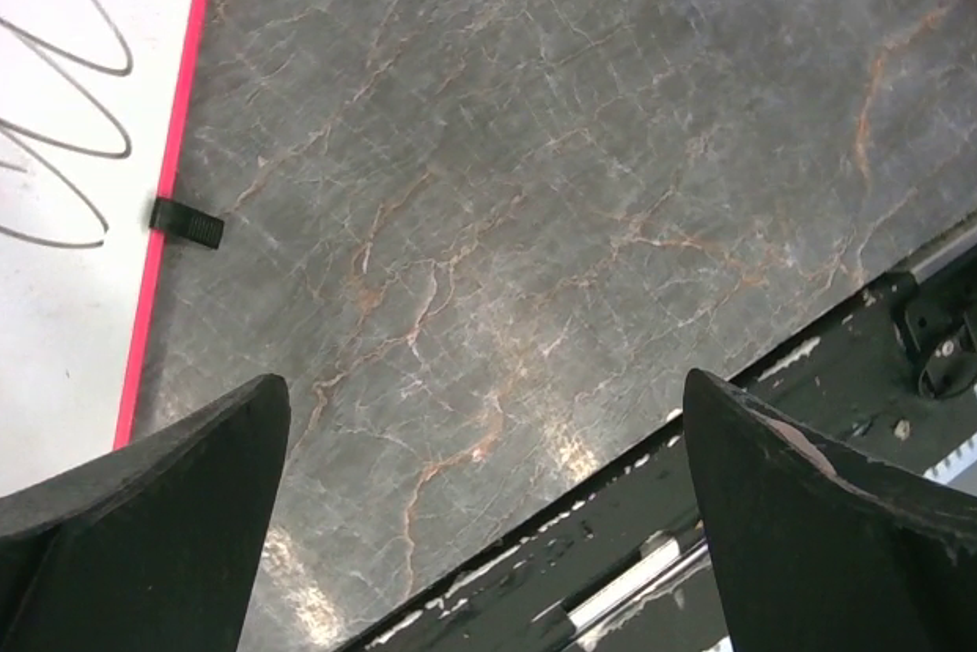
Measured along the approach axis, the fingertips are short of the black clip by 4.4 inches.
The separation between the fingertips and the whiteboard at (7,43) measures 7.8 inches.
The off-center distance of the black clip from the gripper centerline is 4.6 inches left.
